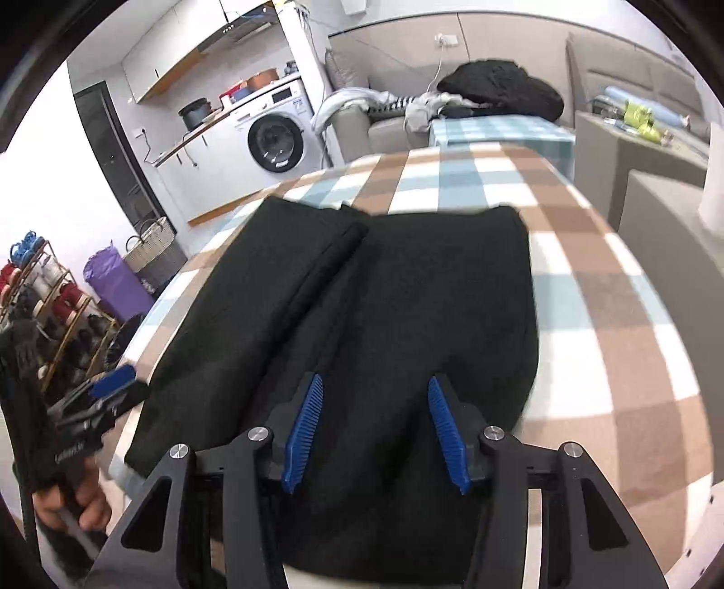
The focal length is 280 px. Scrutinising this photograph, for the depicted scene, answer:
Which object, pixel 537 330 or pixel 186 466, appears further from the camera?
pixel 537 330

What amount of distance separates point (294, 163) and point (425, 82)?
1334 mm

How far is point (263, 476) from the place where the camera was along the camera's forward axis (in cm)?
6.3

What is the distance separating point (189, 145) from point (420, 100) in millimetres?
2285

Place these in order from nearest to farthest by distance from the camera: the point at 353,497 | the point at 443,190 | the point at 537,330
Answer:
the point at 353,497, the point at 537,330, the point at 443,190

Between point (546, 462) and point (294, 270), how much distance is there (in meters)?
0.242

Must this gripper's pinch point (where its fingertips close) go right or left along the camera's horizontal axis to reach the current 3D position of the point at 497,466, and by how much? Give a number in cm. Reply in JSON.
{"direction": "right", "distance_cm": 3.2}

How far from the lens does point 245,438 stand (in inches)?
2.87

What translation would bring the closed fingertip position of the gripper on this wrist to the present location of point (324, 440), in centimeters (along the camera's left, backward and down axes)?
(3.0, -2.0, 3.8)

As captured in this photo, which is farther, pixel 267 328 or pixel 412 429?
pixel 267 328

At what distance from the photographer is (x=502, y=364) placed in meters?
0.158

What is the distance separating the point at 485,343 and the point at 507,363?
21mm

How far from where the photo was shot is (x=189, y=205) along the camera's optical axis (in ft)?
8.395

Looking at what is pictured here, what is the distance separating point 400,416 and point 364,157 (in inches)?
74.99

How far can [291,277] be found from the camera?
0.245m

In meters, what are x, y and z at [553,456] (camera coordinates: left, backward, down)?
(-0.056, -0.065, 0.045)

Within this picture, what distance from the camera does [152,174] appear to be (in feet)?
7.157

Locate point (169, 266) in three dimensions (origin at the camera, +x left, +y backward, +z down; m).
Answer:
(1.275, -1.384, -0.288)

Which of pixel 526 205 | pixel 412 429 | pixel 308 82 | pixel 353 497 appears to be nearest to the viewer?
pixel 353 497

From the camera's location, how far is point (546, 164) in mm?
387

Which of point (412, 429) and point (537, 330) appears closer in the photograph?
point (412, 429)

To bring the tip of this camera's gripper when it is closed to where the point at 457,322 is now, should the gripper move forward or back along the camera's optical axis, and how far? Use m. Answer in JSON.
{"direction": "forward", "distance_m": 0.058}

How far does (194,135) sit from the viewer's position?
190.3 centimetres

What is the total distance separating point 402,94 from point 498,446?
262.5cm

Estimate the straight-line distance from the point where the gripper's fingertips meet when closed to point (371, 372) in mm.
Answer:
50

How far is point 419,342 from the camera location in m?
0.185

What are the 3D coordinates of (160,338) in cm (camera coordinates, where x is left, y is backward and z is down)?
(32.0, -32.7, 3.8)
